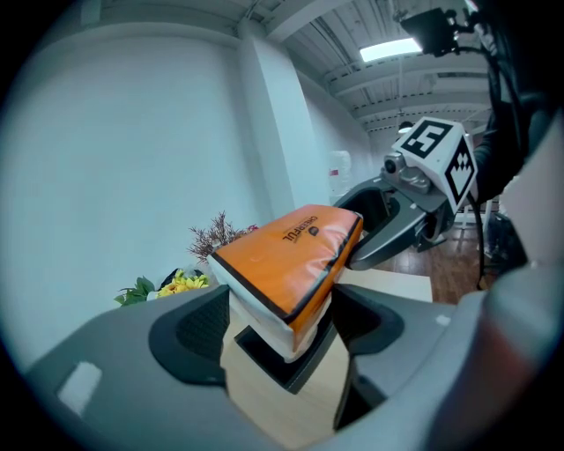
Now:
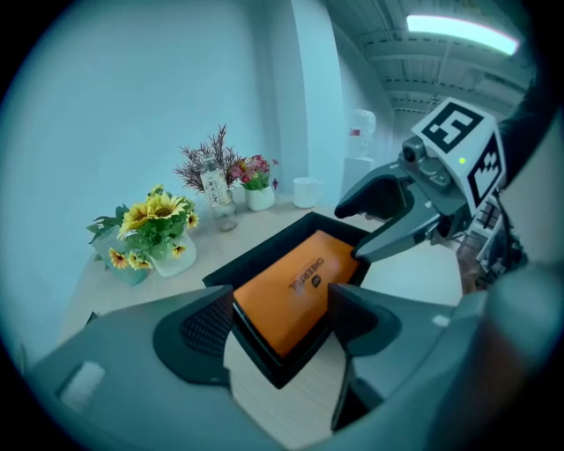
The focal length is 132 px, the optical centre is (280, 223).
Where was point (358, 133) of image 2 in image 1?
[336, 173]
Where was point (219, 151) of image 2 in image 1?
[222, 229]
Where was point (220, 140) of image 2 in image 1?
[221, 221]
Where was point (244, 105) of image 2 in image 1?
[234, 172]
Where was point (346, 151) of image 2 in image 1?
[329, 191]
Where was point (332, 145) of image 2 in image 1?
[315, 191]
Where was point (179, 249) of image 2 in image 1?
hidden
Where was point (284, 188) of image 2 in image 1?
hidden
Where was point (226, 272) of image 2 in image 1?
[248, 335]
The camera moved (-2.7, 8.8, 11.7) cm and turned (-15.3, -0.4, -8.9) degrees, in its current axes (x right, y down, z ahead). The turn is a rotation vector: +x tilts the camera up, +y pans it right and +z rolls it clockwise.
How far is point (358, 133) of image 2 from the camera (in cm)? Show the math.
Match in image 1: (336, 173)
Lens distortion: too large to triangulate
Estimated depth ≈ 102.5 cm
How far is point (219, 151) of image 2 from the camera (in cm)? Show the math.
Match in image 1: (222, 229)
Lens distortion: too large to triangulate
Estimated depth ≈ 37.2 cm
